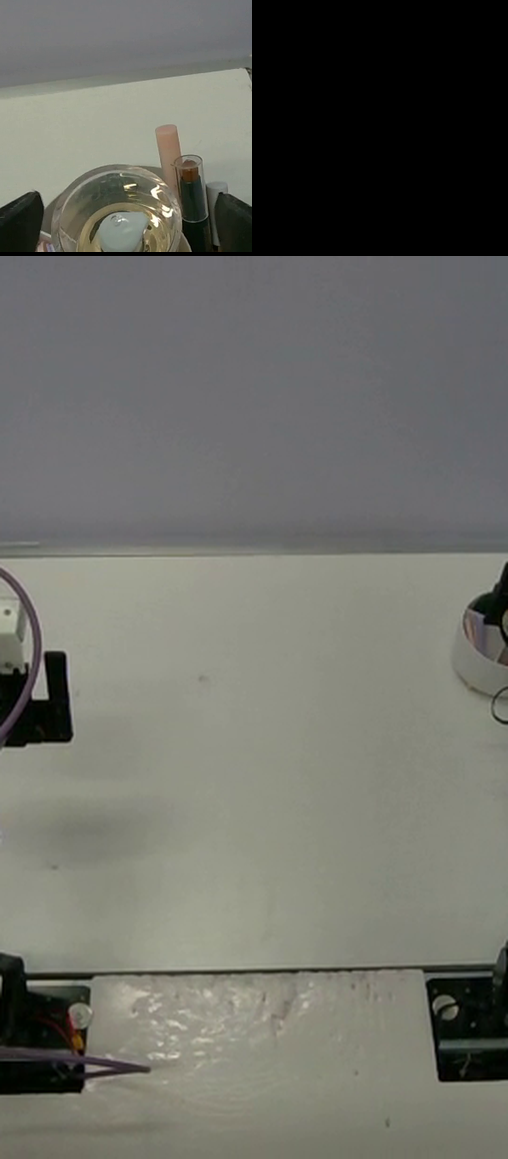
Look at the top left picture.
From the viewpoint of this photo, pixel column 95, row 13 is 14.5 inches away.
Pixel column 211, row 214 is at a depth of 7.9 inches.
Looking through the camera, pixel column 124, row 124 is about 14.4 inches away.
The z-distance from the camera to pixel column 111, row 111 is 14.9 inches.
